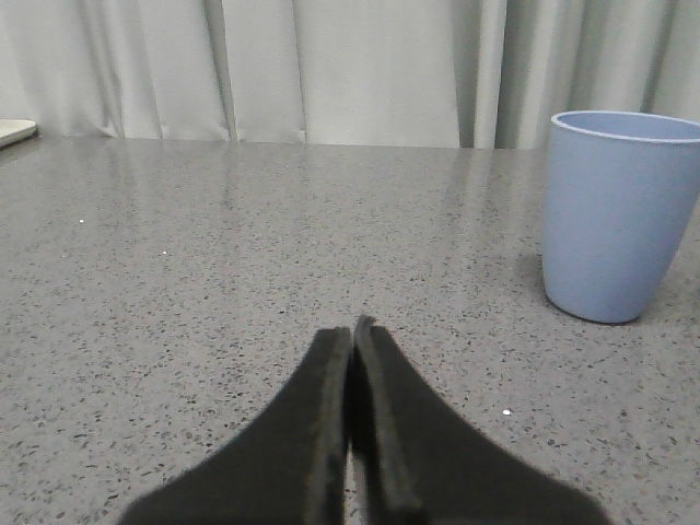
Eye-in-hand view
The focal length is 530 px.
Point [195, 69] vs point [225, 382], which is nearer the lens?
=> point [225, 382]
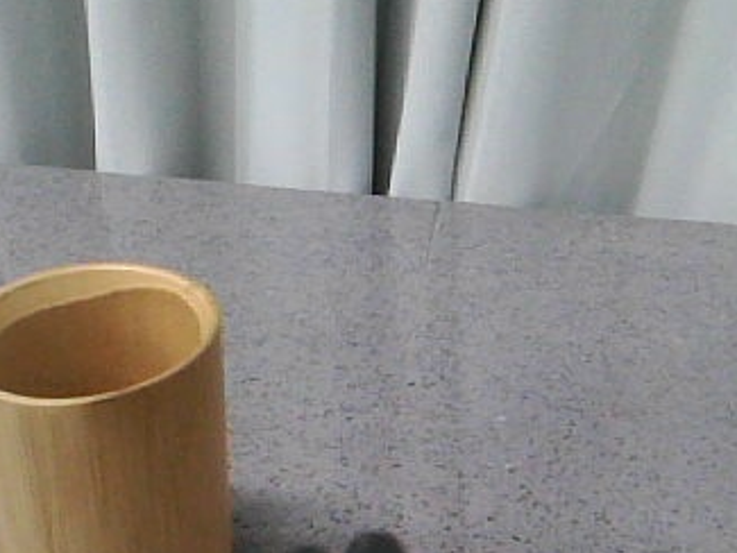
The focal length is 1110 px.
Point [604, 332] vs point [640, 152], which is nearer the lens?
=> point [604, 332]
